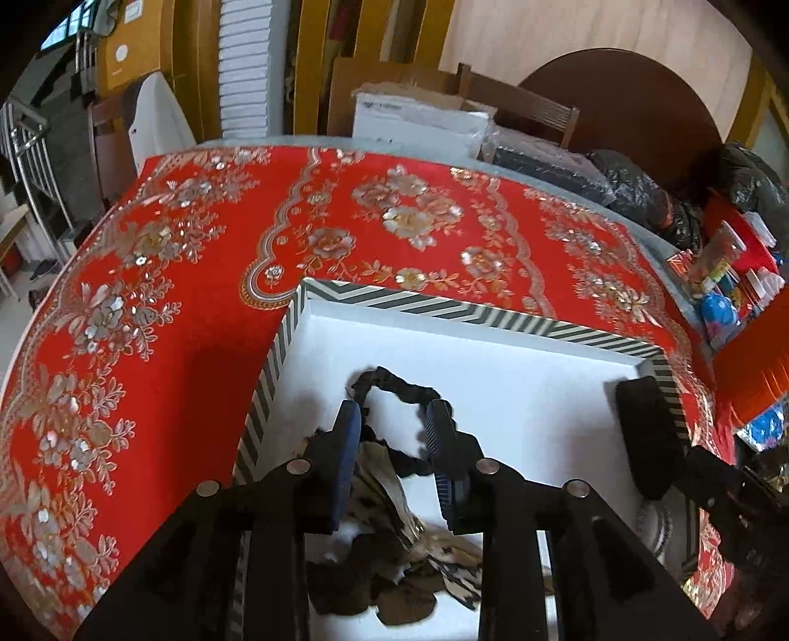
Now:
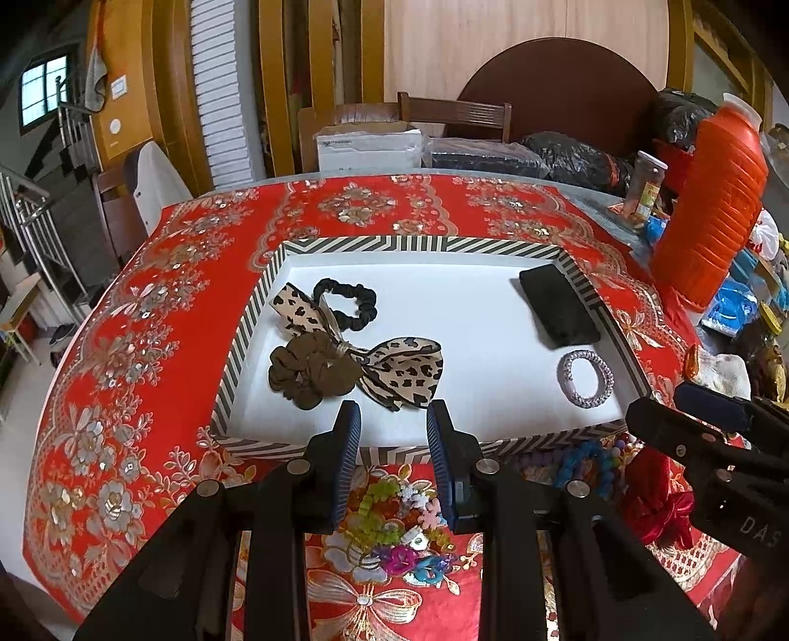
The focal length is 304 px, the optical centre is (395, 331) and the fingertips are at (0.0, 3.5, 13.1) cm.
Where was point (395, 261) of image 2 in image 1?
[474, 336]
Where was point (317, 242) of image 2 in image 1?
[361, 292]
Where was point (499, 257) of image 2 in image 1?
[599, 350]
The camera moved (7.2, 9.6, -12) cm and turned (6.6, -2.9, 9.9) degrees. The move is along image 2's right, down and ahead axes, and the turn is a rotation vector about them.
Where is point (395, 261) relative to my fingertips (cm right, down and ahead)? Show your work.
Same point in image 1: (474, 336)
Lens distortion: small
With the camera's turn undone = (474, 336) rotated by (-6.6, 2.9, -9.9) degrees = (494, 356)
Parallax in x = 494 - 395 = 99 px
Pixels from centre = 494 - 395 = 99 px
Depth = (focal length * move right - pixels from centre * move ahead) / parallax = (304 * 7.2 - 99 * (-12)) / 99 = (2188.8 - (-1188)) / 99 = 3376.8 / 99 = 34.1 cm
Right of the camera = (x - centre x) * depth / focal length = (395 - 395) * 34.1 / 304 = 0.0 cm
Down from the camera = (y - centre y) * depth / focal length = (261 - 331) * 34.1 / 304 = -7.9 cm
From the fingertips = (right, down, depth) - fingertips = (0.0, -7.9, 34.1) - (0.0, 3.5, 13.1) = (0.0, -11.4, 21.0) cm
If I closed now, would that point be between the fingertips? no
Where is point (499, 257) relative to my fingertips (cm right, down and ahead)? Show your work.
Same point in image 1: (599, 350)
Lens distortion: too large to triangulate
Estimated depth: about 33.2 cm
Right of the camera: about 12.2 cm
Down from the camera: about -8.6 cm
From the fingertips = (right, down, depth) - fingertips = (12.2, -8.6, 33.2) - (0.0, 3.5, 13.1) = (12.2, -12.1, 20.1) cm
If I closed now, would that point be between the fingertips? no
